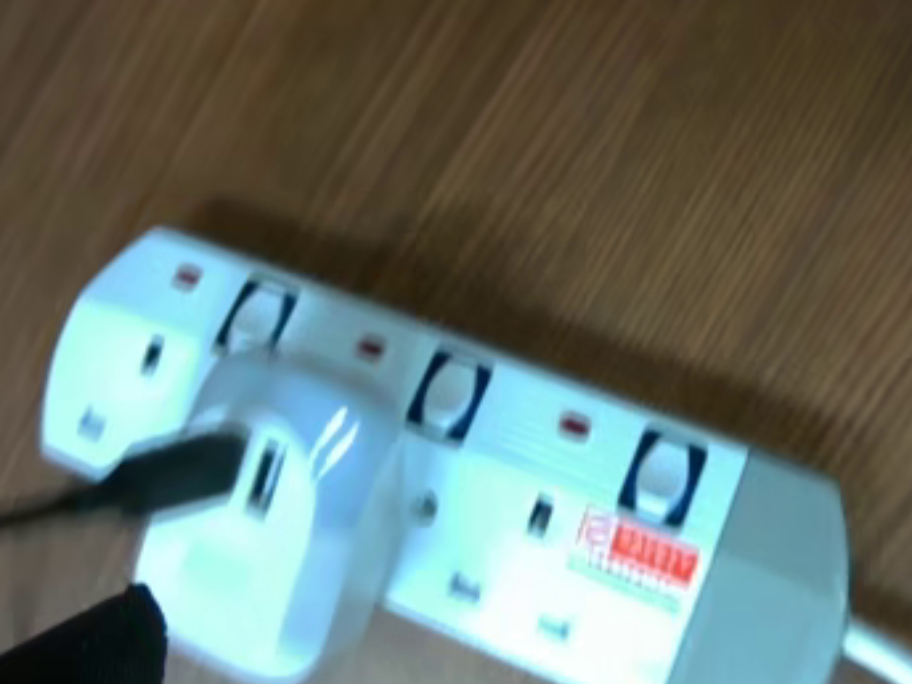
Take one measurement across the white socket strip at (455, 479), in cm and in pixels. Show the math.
Real span ≈ 6.7 cm
Endpoints: (401, 613), (506, 355)
Span in the image = √((506 − 401)² + (613 − 355)²) = 279 px
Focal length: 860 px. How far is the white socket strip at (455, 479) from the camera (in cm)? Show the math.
Distance from the camera = focal length × real span / span in the image = 860 × 6.7 / 279 = 20.7 cm
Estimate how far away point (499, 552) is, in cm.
20.3
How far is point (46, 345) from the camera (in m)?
0.258
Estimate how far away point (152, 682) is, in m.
0.093
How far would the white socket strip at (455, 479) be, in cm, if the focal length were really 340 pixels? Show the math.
Distance from the camera = focal length × real span / span in the image = 340 × 6.7 / 279 = 8.2 cm
